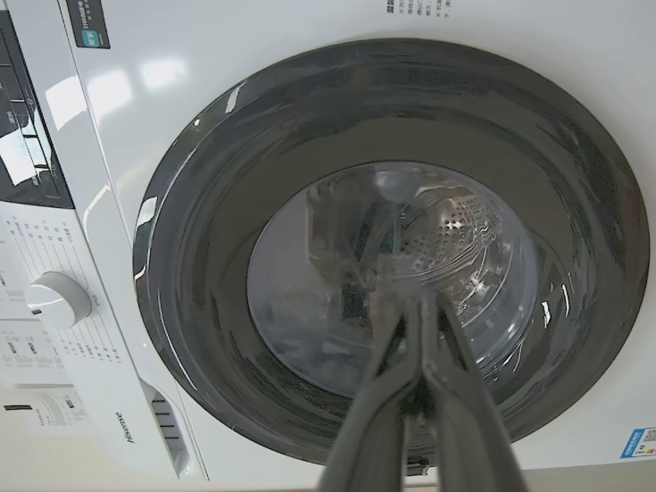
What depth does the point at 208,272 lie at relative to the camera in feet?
1.328

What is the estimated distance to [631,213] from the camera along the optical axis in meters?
0.309

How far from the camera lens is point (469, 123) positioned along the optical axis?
299 mm

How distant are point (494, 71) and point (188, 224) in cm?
26.1

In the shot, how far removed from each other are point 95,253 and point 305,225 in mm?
186

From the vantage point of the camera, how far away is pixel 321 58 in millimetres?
291

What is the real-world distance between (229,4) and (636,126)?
0.312 meters

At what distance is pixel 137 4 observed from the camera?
31.2cm

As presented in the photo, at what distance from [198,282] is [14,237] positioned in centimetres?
17.6

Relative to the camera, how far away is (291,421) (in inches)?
19.36

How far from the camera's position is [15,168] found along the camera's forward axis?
0.400m

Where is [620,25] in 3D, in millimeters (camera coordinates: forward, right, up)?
(264, 204, 157)

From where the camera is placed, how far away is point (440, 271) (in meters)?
0.439

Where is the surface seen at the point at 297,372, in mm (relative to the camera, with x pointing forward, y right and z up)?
(484, -30, -137)

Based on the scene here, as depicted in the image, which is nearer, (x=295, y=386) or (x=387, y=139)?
(x=387, y=139)

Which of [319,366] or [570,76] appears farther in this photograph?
[319,366]

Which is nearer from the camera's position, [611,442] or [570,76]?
[570,76]

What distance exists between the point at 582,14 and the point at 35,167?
439 millimetres

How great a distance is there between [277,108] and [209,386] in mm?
290

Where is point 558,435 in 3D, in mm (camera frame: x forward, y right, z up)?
(493, 282, -236)

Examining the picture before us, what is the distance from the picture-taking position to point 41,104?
364mm
